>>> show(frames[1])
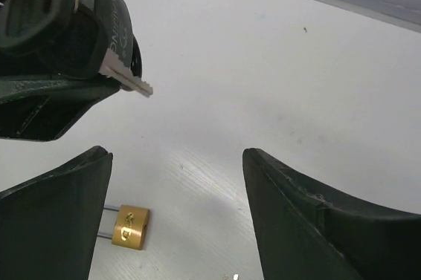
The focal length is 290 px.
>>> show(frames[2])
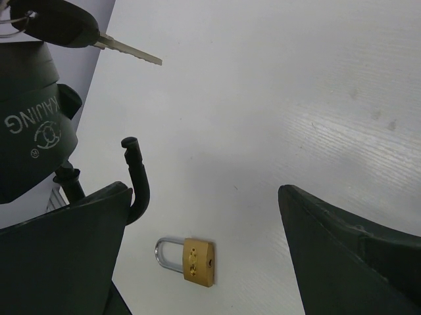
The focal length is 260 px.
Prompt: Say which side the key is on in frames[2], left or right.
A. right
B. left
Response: B

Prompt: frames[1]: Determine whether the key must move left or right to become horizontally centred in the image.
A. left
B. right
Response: B

